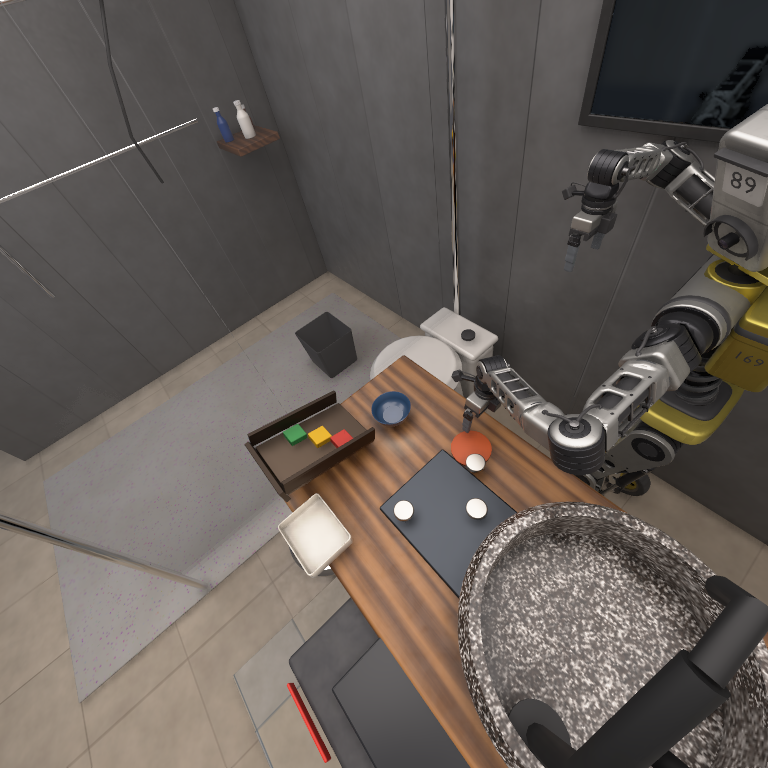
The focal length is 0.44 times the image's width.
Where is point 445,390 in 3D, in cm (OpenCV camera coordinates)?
(19.5, 2.1, 114.1)

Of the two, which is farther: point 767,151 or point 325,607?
point 325,607

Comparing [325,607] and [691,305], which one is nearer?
[691,305]

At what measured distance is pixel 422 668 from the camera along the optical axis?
28.61 inches

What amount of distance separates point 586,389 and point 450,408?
1010mm

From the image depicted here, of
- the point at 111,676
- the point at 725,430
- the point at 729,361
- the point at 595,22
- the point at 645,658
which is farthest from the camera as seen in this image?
the point at 111,676

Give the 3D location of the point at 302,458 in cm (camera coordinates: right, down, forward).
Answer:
(-22.0, 20.1, 97.0)

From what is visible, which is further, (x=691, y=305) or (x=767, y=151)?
(x=691, y=305)

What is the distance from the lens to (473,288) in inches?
75.77

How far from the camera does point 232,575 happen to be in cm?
180.5

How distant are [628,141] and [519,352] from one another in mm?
1065

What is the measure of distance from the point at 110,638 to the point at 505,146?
2.740m

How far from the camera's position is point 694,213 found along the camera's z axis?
2.934 ft

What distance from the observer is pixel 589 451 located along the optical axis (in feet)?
1.909

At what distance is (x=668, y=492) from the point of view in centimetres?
168.8

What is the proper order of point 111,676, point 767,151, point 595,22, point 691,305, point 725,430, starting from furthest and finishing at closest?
point 111,676 → point 725,430 → point 595,22 → point 691,305 → point 767,151

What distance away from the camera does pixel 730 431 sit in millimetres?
1316

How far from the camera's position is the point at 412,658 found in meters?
0.740

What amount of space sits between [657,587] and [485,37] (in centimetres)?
158.1

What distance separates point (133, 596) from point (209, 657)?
54.8 centimetres

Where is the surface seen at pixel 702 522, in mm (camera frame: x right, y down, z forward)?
(1406, 612, 1589)

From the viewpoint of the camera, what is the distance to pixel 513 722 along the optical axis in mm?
551

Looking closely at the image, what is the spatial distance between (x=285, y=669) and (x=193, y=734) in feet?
1.361
